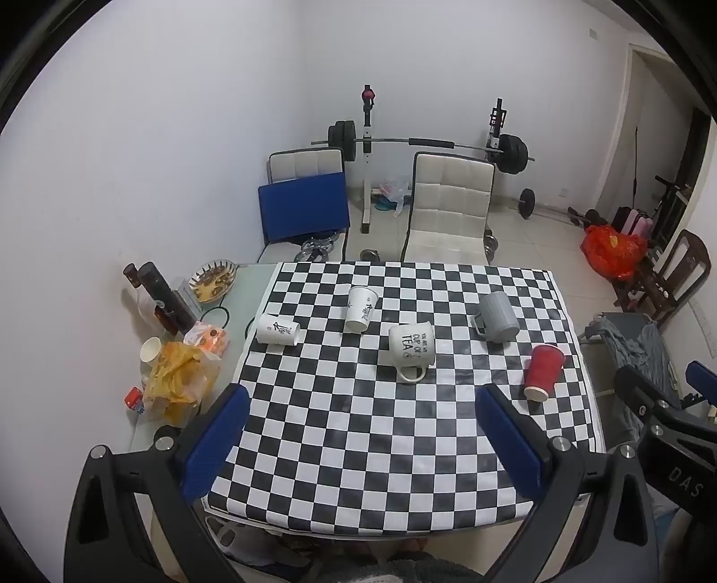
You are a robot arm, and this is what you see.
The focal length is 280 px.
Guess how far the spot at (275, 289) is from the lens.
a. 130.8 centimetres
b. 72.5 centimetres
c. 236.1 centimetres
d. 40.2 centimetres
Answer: b
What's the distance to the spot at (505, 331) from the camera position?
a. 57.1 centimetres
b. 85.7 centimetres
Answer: a
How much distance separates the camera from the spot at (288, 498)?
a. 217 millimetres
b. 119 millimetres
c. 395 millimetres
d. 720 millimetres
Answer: c
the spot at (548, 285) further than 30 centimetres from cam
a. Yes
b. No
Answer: a
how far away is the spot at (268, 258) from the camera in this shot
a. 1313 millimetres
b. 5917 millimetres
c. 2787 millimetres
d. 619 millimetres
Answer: a
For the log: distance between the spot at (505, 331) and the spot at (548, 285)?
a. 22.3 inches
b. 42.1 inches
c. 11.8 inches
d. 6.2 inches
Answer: c
